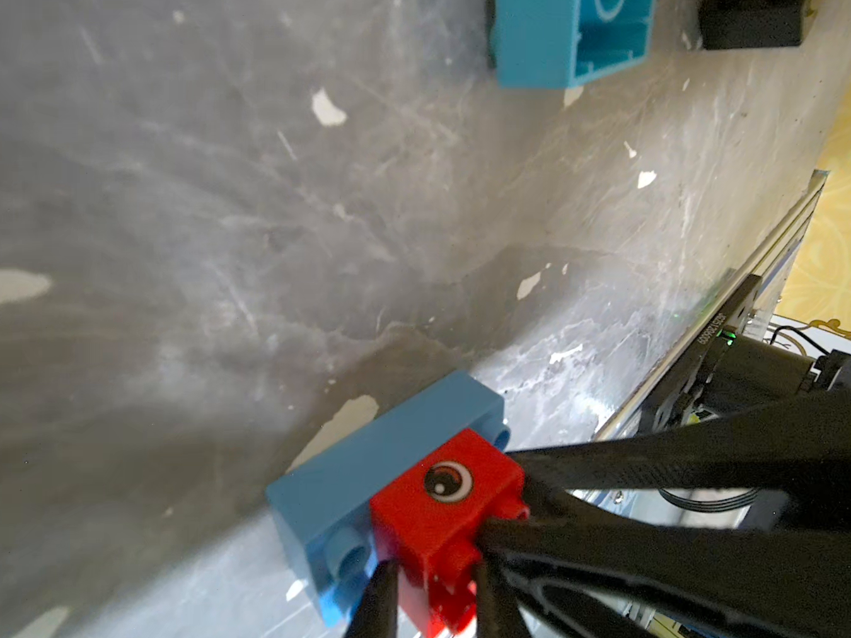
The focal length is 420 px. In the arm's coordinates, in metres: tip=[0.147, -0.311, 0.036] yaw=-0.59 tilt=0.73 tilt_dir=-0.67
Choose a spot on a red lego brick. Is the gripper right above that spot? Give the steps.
Red lego brick: pixel (461, 487)
Spot straight below the gripper: (429, 585)
Gap right in the image ≈ 0.014 m
Gap up in the image ≈ 0.015 m
Image right, in the arm's axes = (cos(yaw), sin(yaw)) = (cos(-0.59), sin(-0.59)) = (0.831, -0.556)
Image up, in the arm's axes = (-sin(yaw), cos(yaw)) = (0.556, 0.831)
Move = gap right * image right + gap up * image up = 0.014 * (0.831, -0.556) + 0.015 * (0.556, 0.831) = (0.020, 0.005) m
Target = tip + move = (0.147, -0.311) + (0.020, 0.005) = (0.167, -0.306) m
Length of the move = sqrt(0.020^2 + 0.005^2) = 0.021 m
Lined up (within 0.02 m)? 0.021 >= 0.02, so no
